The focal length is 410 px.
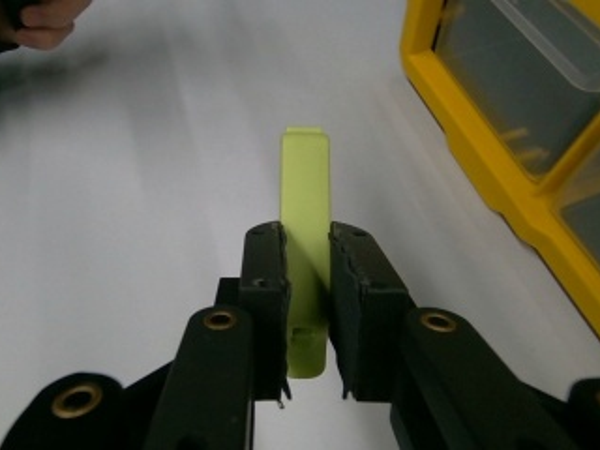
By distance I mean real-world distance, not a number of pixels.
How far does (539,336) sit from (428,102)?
152mm

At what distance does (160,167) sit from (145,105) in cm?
6.4

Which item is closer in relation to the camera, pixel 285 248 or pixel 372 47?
pixel 285 248

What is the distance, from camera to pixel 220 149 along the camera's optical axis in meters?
0.278

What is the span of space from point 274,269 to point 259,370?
0.018 metres

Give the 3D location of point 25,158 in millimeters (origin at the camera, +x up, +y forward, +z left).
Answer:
(50, 287, 206)

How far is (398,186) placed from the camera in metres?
0.256

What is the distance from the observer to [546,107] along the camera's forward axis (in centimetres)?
20.1

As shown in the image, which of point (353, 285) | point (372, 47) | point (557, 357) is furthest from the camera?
point (372, 47)

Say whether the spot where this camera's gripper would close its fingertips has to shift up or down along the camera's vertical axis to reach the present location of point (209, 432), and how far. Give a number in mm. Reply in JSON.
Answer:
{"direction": "down", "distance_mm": 17}

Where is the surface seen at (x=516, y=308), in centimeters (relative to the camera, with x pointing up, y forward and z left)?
(-4.2, 21.7, -10.9)

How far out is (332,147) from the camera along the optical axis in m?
0.274

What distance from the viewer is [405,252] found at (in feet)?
0.771

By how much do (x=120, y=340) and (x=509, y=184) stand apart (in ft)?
0.744

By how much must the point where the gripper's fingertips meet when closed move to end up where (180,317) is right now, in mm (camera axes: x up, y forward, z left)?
(-45, 110, 65)

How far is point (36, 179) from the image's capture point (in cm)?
27.7

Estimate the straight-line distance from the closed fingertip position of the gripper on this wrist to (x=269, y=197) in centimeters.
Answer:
14.8

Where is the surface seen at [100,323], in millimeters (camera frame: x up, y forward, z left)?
(-56, 224, 114)

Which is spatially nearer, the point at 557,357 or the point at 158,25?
the point at 557,357

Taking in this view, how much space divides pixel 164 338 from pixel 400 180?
16.8 cm

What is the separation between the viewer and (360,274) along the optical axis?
74 mm

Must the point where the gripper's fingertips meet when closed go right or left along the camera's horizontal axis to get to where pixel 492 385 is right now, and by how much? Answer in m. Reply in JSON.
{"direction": "right", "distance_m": 0.026}

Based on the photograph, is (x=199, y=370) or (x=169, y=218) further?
(x=169, y=218)

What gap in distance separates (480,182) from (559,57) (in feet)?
0.286

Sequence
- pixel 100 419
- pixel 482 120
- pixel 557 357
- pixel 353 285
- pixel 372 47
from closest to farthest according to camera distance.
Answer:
pixel 100 419, pixel 353 285, pixel 557 357, pixel 482 120, pixel 372 47

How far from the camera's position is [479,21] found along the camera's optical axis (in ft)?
0.743

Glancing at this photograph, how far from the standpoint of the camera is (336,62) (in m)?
0.311
